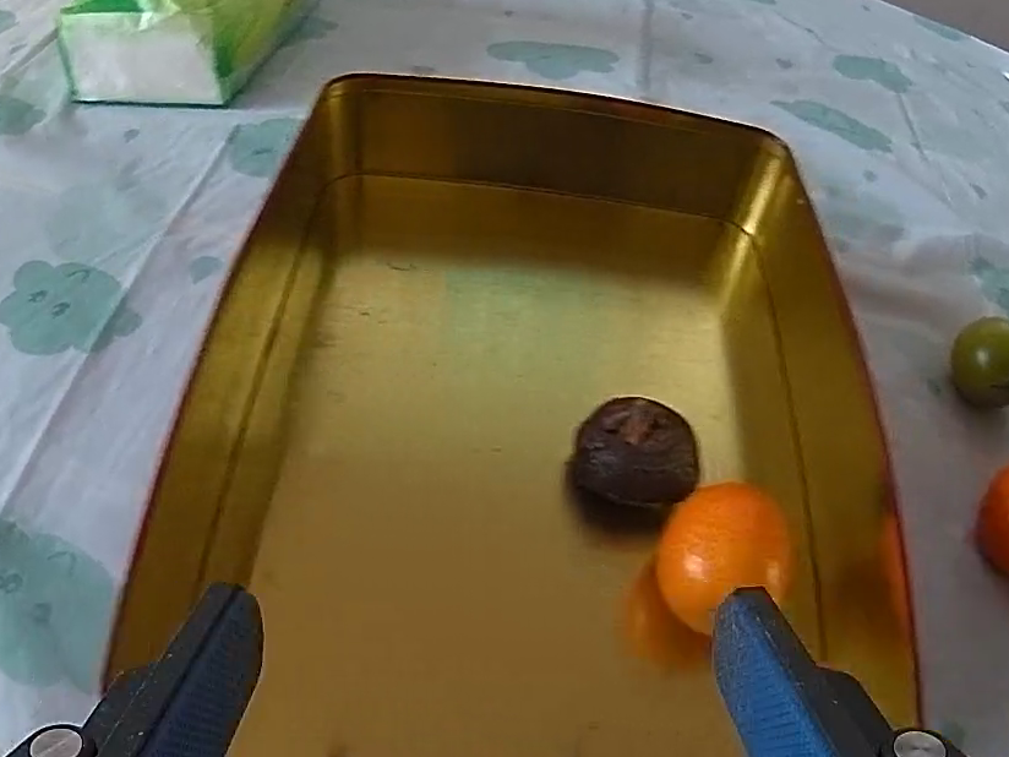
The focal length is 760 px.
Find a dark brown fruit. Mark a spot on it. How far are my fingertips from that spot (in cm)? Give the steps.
Where the fingertips would meet: at (482, 590), depth ≈ 13.1 cm
Dark brown fruit: at (634, 450), depth ≈ 20.4 cm
Ahead = object depth - fingertip depth = 20.4 - 13.1 = 7.3 cm
Right of the fingertips ≈ 4.2 cm
Down from the fingertips ≈ -1.9 cm
Total distance = √(ahead² + right² + down²) = √(7.3² + 4.2² + (-1.9)²) = 8.6 cm
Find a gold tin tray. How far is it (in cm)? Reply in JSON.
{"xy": [359, 141], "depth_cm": 27.6}
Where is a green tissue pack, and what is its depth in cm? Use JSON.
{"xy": [191, 6], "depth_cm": 28.9}
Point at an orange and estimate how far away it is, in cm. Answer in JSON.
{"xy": [723, 551], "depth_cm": 17.7}
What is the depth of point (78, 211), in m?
0.275
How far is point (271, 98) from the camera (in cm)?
32.9
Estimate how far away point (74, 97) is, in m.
0.323
